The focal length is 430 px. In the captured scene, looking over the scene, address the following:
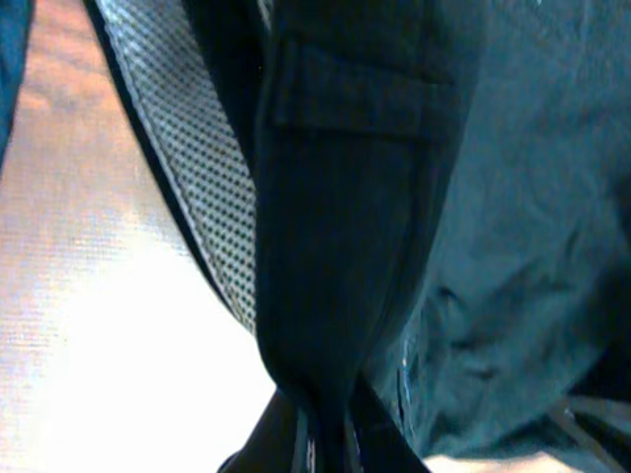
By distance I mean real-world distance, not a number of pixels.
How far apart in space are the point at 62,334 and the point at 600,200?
0.994ft

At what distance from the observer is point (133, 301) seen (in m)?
0.208

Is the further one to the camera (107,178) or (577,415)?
(577,415)

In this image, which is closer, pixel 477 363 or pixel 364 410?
pixel 364 410

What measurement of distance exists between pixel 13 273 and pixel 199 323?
0.086 m

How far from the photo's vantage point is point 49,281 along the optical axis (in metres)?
0.200

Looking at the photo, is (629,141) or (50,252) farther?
(629,141)

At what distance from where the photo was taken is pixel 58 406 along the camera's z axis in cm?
20.9

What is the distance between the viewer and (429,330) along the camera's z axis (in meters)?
0.245

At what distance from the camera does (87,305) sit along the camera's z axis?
0.204 metres

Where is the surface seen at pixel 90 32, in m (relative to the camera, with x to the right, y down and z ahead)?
(-0.098, -0.089, 0.187)

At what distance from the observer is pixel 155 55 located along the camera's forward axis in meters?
0.177

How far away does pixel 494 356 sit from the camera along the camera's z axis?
0.250 metres

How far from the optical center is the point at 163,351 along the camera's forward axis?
21.4 centimetres

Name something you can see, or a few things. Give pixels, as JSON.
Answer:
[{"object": "black fabric", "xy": [349, 225]}]

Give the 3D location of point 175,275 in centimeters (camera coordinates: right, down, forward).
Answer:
(-6.8, 1.9, 21.0)

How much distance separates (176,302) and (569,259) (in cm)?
22.7

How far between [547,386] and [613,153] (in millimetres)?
144
